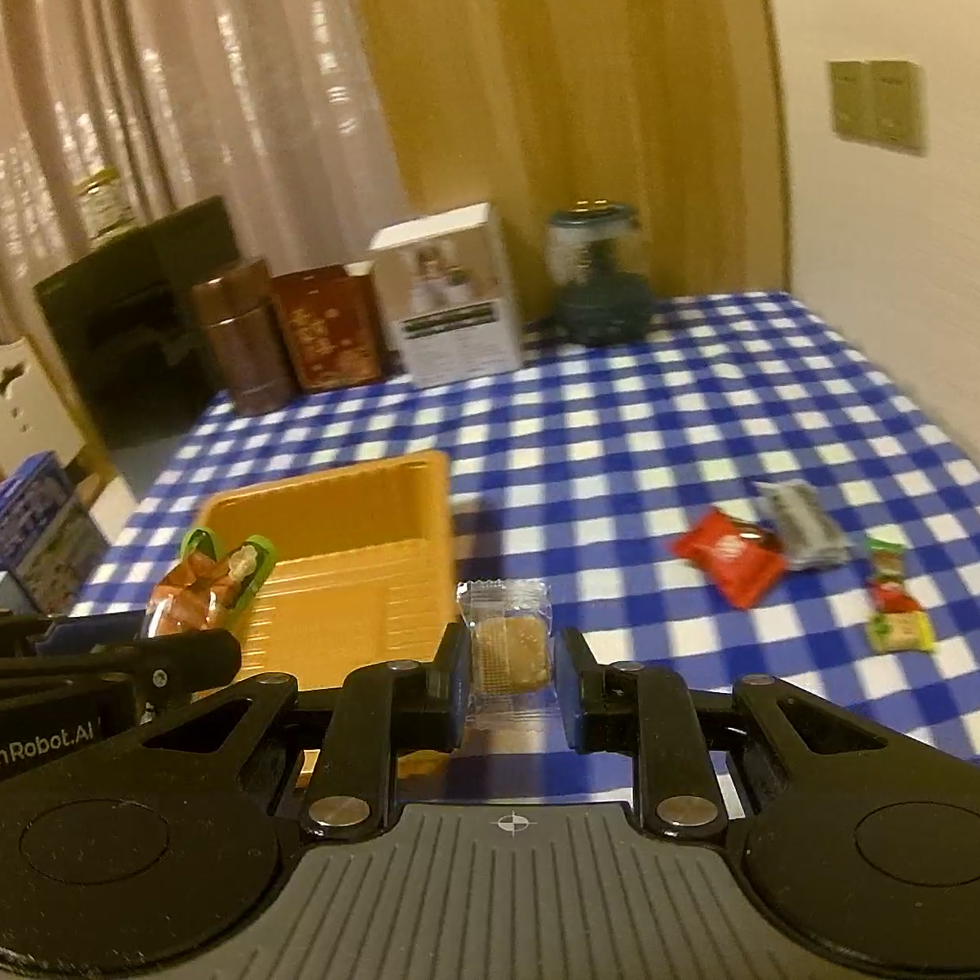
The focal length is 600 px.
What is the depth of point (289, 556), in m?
0.480
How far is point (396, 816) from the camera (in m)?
0.058
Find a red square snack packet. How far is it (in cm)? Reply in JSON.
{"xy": [740, 556], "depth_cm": 36.3}
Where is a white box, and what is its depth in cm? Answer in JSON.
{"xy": [441, 269], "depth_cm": 60.8}
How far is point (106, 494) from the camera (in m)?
1.305
